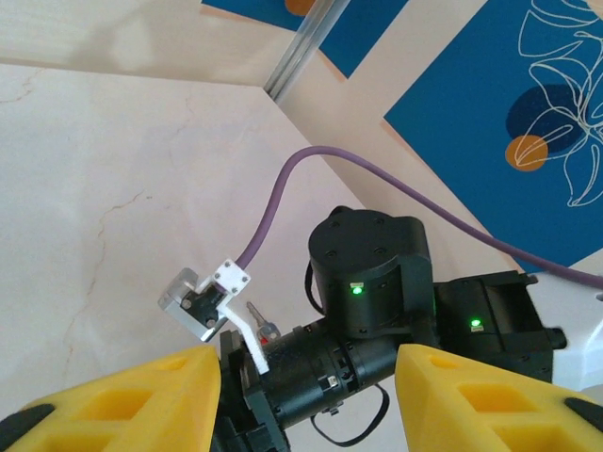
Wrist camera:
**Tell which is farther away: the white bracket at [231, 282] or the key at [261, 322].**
I'd go with the key.

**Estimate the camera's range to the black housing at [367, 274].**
It's about 19.5cm away.

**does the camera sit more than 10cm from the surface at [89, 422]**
no

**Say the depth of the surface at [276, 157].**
65.8cm or so.

